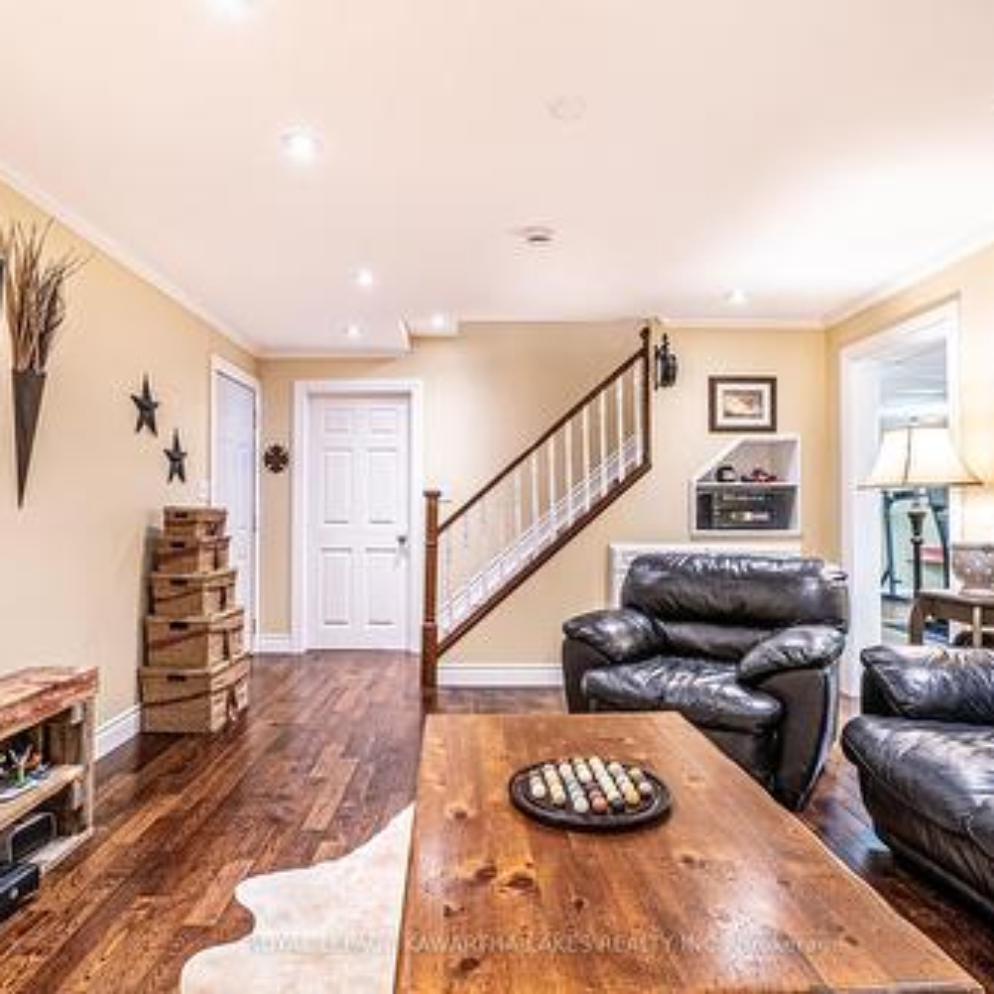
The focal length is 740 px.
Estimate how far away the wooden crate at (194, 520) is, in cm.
397.9
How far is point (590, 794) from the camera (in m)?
1.707
